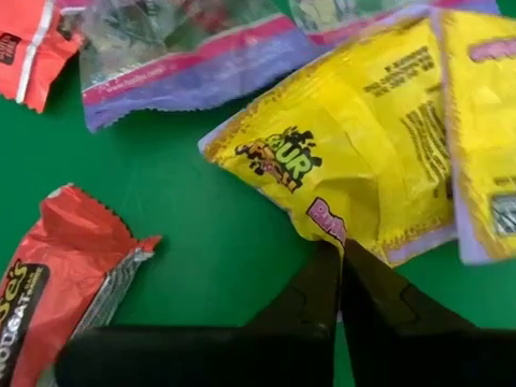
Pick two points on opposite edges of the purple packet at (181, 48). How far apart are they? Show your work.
Actual size ≈ 7.0 cm
Edge pixels: (81, 69), (295, 25)
Size in pixels = √((295 − 81)² + (69 − 25)²) = 218 px
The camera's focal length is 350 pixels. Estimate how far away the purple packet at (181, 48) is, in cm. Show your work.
Depth = focal length × actual size / size in pixels = 350 × 7.0 / 218 = 11.2 cm
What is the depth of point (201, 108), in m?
0.107
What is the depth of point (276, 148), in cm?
10.0
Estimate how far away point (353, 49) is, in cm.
11.2
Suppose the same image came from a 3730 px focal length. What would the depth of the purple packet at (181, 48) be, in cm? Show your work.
Depth = focal length × actual size / size in pixels = 3730 × 7.0 / 218 = 119.8 cm
